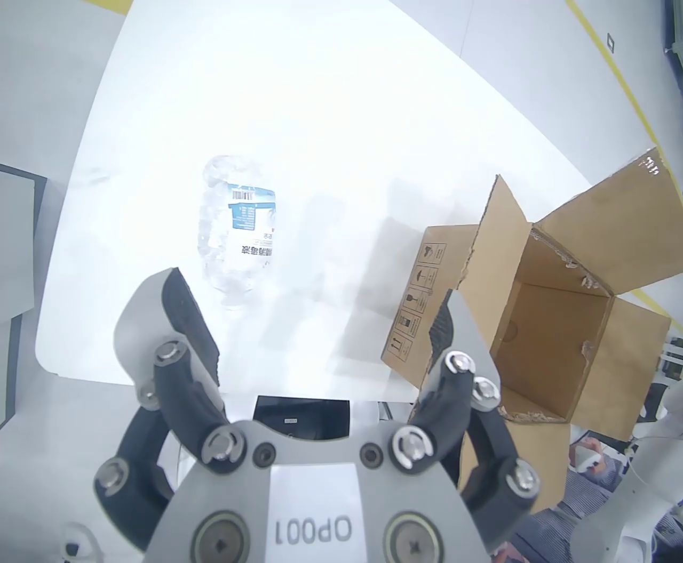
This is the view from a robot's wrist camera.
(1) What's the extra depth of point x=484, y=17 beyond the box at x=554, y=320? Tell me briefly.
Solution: 69.4 centimeters, approximately.
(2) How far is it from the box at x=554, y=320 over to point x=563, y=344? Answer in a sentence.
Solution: The distance is about 4.7 centimeters.
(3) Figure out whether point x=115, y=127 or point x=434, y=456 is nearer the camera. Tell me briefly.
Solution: Point x=434, y=456, I think.
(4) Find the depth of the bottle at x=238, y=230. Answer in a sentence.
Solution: The depth is 26.4 centimeters.
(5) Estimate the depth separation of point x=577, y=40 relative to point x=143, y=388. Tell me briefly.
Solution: Around 140.8 centimeters, I think.
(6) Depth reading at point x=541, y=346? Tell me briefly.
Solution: Around 46.9 centimeters.
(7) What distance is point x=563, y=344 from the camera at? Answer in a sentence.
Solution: I'd estimate 43.8 centimeters.
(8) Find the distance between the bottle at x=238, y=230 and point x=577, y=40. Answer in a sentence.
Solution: My estimate is 270.6 centimeters.
